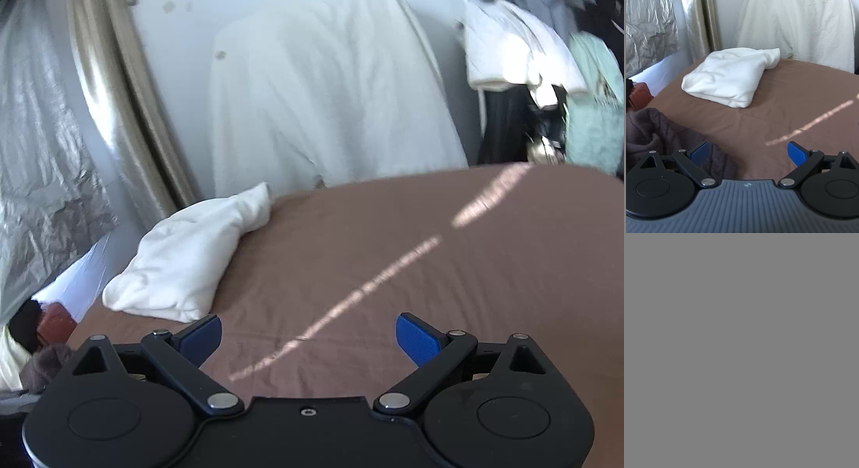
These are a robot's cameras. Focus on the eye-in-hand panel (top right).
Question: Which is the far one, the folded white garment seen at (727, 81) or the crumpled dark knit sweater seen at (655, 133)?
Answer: folded white garment

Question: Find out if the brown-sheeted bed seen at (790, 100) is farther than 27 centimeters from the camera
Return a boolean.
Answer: true

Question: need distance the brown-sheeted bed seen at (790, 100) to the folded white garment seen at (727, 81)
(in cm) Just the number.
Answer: 19.7

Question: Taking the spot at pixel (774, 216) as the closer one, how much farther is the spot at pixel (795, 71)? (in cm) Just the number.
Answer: 47.4

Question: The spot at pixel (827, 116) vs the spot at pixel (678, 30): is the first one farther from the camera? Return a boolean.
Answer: false

